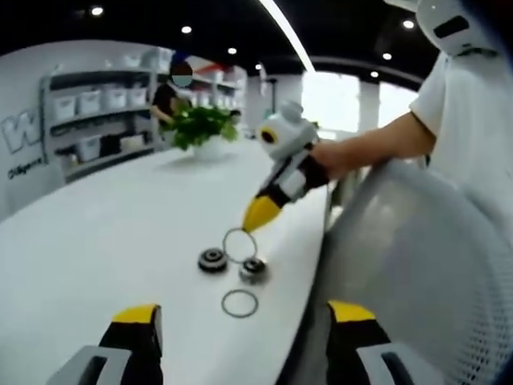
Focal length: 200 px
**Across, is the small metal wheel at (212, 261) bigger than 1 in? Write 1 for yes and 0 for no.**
1

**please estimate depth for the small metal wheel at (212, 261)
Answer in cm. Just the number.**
27.5

